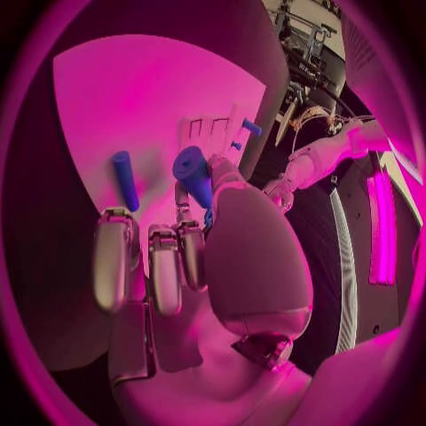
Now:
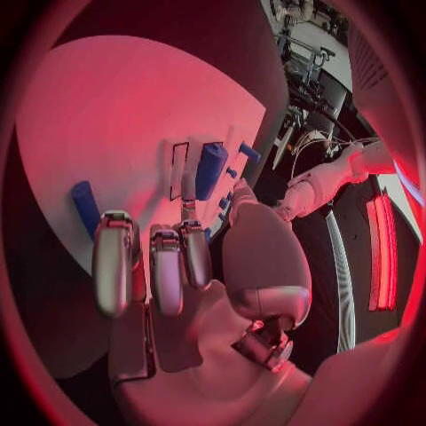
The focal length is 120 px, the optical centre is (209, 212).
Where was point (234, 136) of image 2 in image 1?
[237, 113]
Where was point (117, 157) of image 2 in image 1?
[148, 132]
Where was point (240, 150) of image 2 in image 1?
[243, 125]
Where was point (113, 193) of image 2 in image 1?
[142, 162]
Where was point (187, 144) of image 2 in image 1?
[200, 120]
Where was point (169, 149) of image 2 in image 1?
[187, 125]
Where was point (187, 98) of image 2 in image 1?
[200, 84]
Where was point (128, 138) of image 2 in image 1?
[156, 117]
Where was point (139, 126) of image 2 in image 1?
[165, 107]
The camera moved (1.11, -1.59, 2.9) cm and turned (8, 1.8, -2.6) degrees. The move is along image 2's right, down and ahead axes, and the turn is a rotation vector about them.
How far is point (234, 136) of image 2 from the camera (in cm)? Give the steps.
In image 1: (237, 113)
Lens distortion: too large to triangulate
Depth by eye ≈ 19.3 cm
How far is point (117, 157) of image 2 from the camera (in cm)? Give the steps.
In image 1: (148, 132)
Lens distortion: too large to triangulate
Depth by eye ≈ 7.1 cm
